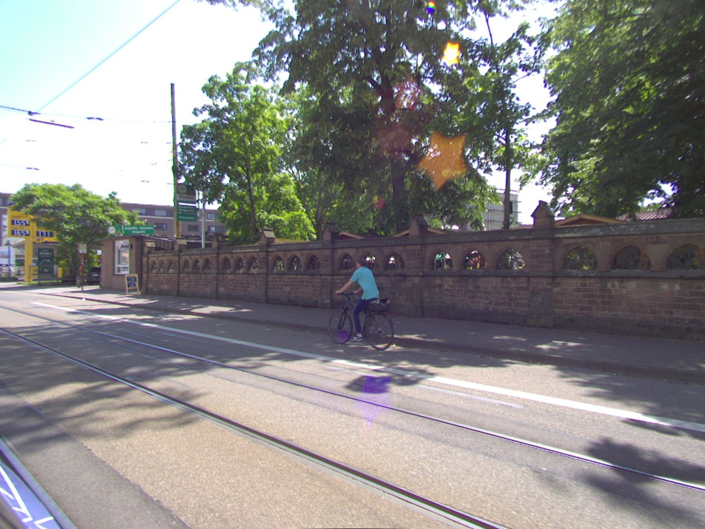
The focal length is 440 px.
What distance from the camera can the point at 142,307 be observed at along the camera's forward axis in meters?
18.2

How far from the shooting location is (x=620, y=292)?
29.5 feet

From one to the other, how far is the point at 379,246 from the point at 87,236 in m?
36.0

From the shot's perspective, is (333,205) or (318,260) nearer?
(318,260)

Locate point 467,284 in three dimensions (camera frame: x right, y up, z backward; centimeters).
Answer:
(296, -50, -1126)

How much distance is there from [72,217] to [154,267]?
18714mm

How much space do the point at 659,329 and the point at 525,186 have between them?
83.3 feet

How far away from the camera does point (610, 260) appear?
9179 millimetres

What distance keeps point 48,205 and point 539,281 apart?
3888 centimetres

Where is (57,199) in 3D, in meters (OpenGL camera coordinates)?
(-25.23, 5.38, -37.87)

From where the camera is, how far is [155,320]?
1355 cm

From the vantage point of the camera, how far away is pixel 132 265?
91.5 feet

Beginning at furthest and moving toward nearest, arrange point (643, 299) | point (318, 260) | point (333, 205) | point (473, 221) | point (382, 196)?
1. point (333, 205)
2. point (382, 196)
3. point (473, 221)
4. point (318, 260)
5. point (643, 299)

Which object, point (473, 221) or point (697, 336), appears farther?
point (473, 221)

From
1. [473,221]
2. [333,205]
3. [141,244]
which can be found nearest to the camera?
[473,221]

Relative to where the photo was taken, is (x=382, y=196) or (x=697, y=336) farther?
(x=382, y=196)

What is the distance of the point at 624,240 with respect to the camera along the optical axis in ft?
29.4

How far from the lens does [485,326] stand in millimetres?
10420

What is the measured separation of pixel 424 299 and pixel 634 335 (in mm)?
4997

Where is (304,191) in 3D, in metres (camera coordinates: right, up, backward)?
(-3.62, 5.36, -33.51)

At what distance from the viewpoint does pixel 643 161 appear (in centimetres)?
1209

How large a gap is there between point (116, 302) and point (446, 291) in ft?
54.1

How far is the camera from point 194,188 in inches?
824
